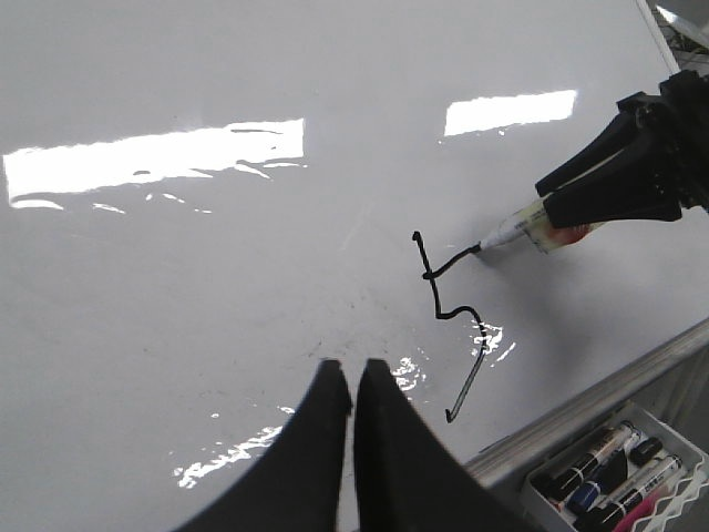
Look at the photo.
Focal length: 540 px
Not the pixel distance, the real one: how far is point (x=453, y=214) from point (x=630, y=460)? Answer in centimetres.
38.4
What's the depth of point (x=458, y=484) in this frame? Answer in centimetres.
7.1
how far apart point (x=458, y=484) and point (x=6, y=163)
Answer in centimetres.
25.8
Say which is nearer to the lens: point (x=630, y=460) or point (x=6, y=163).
point (x=6, y=163)
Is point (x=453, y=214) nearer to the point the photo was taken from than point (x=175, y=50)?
no
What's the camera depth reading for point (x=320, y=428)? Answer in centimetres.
8.4
